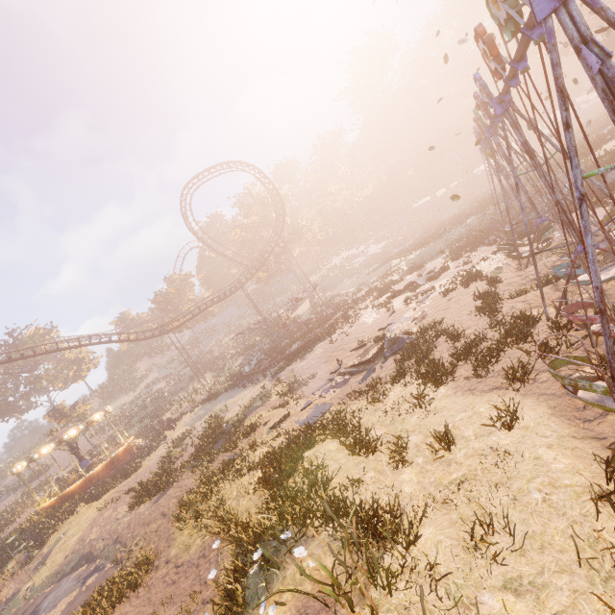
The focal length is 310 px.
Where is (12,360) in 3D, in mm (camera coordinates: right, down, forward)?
(-28107, 5073, 29250)

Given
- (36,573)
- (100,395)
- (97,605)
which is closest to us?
(97,605)

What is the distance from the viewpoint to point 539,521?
15.0 ft

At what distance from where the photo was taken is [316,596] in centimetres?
476

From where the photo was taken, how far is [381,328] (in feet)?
60.8

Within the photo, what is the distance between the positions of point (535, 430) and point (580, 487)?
152 cm

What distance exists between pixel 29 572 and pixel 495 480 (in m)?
24.4

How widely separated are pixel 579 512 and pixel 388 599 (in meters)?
2.99

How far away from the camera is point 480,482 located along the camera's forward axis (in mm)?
5711

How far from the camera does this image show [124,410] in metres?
51.2

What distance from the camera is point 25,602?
13.8 meters

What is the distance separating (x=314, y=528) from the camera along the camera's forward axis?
6.23m

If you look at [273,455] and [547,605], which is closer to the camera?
[547,605]

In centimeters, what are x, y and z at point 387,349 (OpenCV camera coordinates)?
(377, 196, 1444)

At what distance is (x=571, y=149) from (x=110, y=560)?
18667 mm

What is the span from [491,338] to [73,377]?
66.4m

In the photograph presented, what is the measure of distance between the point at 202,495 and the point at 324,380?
783cm

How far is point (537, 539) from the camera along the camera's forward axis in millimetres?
4371

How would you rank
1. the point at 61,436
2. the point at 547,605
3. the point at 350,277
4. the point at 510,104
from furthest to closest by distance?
1. the point at 350,277
2. the point at 61,436
3. the point at 510,104
4. the point at 547,605

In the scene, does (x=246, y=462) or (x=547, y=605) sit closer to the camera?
(x=547, y=605)

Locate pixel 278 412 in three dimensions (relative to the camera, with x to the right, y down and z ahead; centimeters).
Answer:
(-144, 516, 1509)

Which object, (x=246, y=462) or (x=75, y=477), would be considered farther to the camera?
(x=75, y=477)

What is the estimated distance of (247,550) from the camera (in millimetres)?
6590
